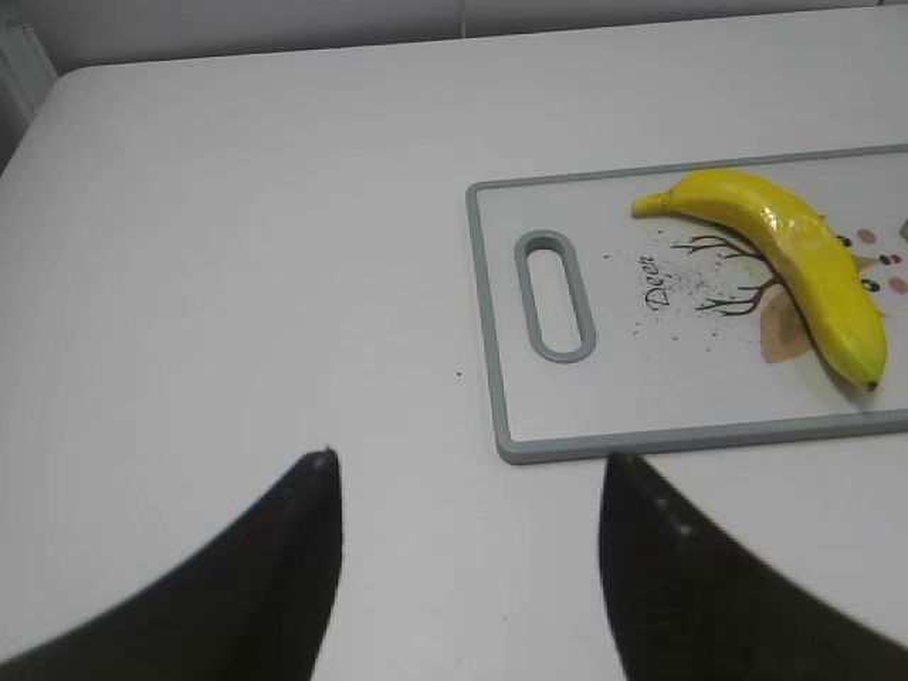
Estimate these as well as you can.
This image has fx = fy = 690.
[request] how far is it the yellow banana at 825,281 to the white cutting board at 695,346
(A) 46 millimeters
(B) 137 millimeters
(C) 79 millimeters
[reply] C
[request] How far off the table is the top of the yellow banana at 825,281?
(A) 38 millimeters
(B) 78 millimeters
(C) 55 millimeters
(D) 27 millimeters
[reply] A
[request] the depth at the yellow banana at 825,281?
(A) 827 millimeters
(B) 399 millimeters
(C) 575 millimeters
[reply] B
